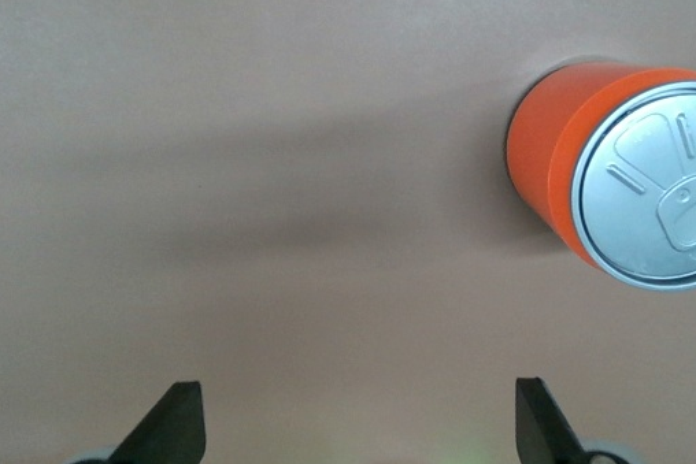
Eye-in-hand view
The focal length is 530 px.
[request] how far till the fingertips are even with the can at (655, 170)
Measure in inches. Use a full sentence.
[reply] The axial distance from the jaws to the can at (655, 170) is 9.3 in.
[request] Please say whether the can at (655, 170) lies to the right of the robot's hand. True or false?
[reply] True
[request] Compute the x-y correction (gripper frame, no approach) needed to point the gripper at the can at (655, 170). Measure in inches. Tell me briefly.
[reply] Go 8.2 in right and 2.0 in up.
